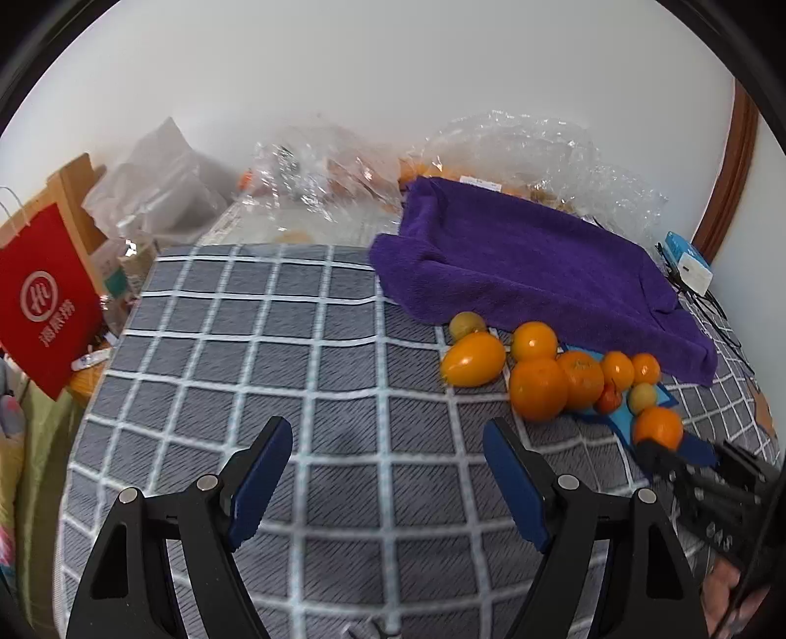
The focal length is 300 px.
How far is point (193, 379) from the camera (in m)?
0.16
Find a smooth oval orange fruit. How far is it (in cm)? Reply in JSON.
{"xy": [539, 385], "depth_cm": 15.3}
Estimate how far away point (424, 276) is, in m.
0.19
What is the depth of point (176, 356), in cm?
17.1
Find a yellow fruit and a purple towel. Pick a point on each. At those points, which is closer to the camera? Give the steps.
Yellow fruit: at (473, 360), depth: about 16.9 cm
Purple towel: at (511, 260), depth: about 27.6 cm
Compare the depths: 16.9 < 27.6
Answer: yellow fruit
